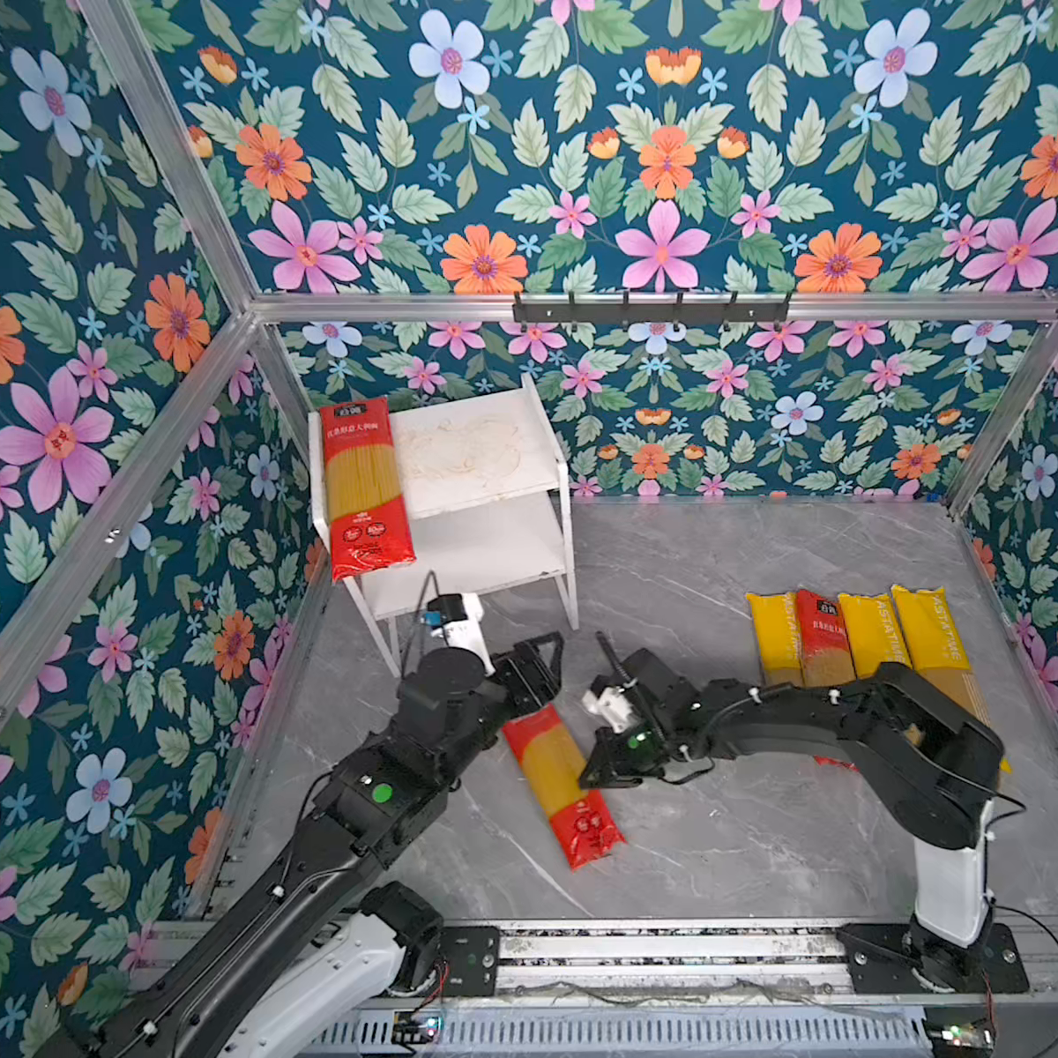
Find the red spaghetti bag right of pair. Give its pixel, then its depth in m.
(368, 517), 0.721 m
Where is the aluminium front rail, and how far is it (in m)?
(808, 960), 0.765 m
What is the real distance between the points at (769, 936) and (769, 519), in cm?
68.9
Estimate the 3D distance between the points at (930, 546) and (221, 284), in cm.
120.6
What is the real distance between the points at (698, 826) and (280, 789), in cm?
58.4
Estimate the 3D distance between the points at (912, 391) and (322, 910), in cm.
108.4
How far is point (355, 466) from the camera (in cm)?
76.9
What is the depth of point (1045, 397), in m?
1.028
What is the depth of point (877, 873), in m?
0.824
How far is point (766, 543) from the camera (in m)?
1.171
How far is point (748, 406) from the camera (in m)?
1.110
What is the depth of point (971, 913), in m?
0.605
